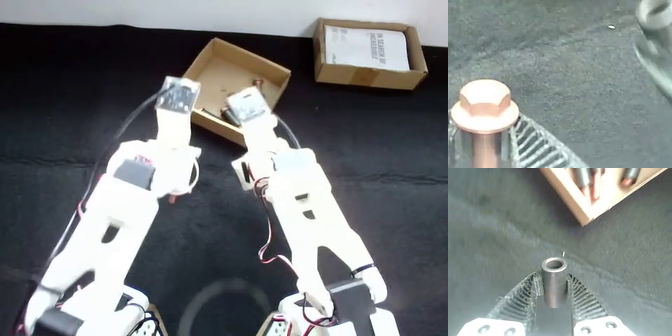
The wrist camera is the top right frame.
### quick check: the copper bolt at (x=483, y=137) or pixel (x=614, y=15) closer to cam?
Of the copper bolt at (x=483, y=137) and pixel (x=614, y=15), the camera is closer to the copper bolt at (x=483, y=137).

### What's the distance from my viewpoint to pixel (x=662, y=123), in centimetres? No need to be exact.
The estimated depth of pixel (x=662, y=123) from the camera is 24 centimetres.

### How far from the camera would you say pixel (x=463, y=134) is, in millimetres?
Along the camera's viewing axis, pixel (x=463, y=134) is 119 millimetres out.

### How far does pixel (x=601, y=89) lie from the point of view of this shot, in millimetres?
Seen from the camera, pixel (x=601, y=89) lies at a depth of 241 millimetres.

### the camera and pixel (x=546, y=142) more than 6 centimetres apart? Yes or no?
Yes.

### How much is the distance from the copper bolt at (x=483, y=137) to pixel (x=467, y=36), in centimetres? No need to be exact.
Taking depth into account, the copper bolt at (x=483, y=137) and pixel (x=467, y=36) are 13 centimetres apart.

